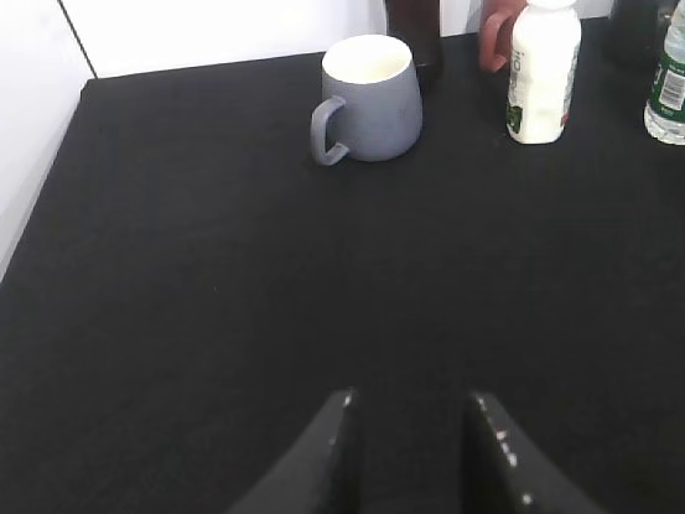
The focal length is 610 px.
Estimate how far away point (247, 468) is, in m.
0.359
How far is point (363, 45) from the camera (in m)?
0.533
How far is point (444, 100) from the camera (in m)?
0.605
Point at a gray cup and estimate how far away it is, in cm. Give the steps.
Position in the image: (369, 114)
Edges: (366, 35), (366, 160)
Size in pixels = 160 − 35 = 125 px
Actual size ≈ 11.0 cm
Distance from the camera = focal length × actual size ÷ size in pixels = 610 × 11.0 ÷ 125 = 53.7 cm
